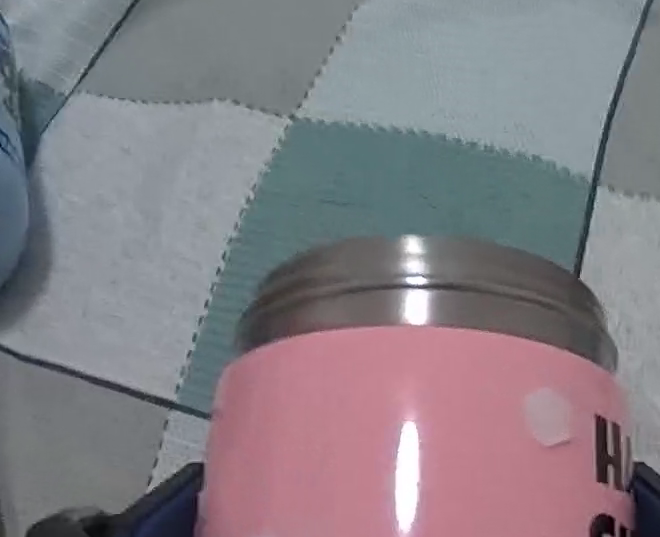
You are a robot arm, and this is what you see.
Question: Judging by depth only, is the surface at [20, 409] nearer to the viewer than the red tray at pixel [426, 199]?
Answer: I can't tell, because I don't see any red tray.

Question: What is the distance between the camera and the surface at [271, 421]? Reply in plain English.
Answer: As far as I can tell, the surface at [271, 421] is 10.7 cm from the camera.

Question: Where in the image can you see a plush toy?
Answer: This photo doesn't show any plush toy.

